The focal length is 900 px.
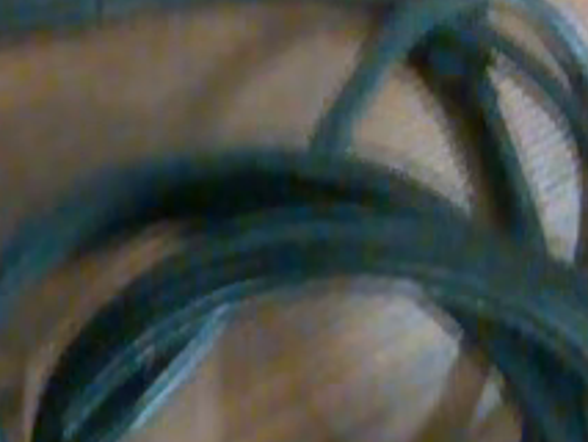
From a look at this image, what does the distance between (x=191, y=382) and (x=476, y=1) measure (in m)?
0.093

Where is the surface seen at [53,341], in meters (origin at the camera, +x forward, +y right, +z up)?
(0.148, -0.040, -0.020)

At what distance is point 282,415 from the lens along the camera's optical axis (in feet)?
0.529

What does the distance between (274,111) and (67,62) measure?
4.0 cm

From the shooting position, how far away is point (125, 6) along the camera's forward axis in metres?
0.163

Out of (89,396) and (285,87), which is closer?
(89,396)

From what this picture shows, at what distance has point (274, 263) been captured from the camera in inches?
5.16

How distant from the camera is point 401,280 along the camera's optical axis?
134 mm

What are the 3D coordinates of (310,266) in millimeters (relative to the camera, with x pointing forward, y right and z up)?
(131, 2, -6)

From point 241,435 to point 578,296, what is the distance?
58 mm

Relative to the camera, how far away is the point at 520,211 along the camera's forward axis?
0.188 meters

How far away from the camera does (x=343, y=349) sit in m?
0.168

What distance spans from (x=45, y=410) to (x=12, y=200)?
4.0cm

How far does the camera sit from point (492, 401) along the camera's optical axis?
0.178 meters

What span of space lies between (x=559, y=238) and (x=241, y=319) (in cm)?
6.8

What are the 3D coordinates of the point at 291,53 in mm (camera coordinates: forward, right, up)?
(177, -1, 32)

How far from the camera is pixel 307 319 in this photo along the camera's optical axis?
6.57 inches

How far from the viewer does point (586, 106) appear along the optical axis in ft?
0.650

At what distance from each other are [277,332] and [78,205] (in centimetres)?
4.7
